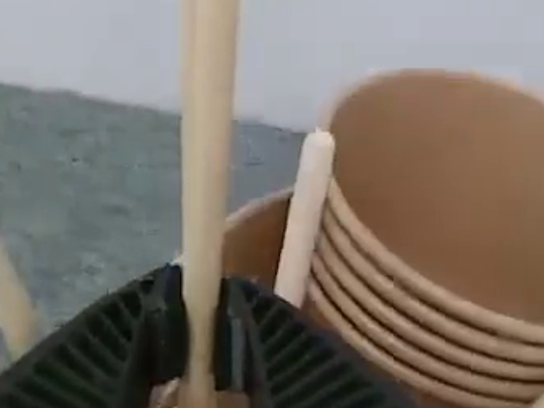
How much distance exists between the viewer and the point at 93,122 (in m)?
0.401

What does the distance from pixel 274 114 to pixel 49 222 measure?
177 mm

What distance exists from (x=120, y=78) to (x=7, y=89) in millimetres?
67

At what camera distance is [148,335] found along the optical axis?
113 mm

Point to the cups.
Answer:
[497, 211]

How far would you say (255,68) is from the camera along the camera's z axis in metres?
0.441

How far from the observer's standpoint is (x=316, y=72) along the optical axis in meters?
0.446

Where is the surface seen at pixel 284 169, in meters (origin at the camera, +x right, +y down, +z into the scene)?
(0.007, -0.019, 0.408)

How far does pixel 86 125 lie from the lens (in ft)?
1.303

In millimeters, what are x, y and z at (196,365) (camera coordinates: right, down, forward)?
(-13, 28, 130)

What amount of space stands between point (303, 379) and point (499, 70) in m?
0.391

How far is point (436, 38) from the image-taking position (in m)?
0.433

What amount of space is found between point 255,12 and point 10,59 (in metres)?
0.148

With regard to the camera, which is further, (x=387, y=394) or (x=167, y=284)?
(x=167, y=284)

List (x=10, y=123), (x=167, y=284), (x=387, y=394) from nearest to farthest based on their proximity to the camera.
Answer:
1. (x=387, y=394)
2. (x=167, y=284)
3. (x=10, y=123)

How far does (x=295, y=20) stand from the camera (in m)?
0.419

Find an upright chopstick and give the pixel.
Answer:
[211, 0]

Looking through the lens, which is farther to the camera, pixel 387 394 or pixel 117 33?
pixel 117 33

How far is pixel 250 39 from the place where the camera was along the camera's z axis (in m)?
0.427
